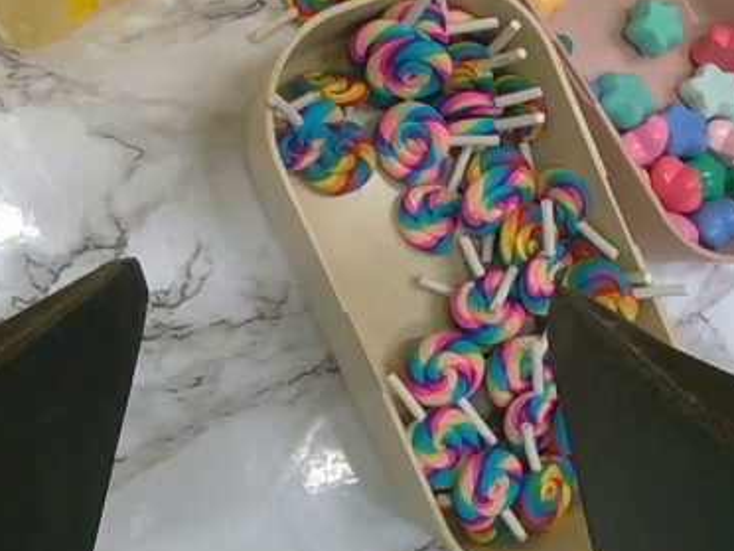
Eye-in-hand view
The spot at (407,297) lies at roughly 0.27 metres from the camera.
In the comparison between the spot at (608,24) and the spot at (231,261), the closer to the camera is the spot at (231,261).
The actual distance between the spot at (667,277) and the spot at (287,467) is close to 0.17 metres.
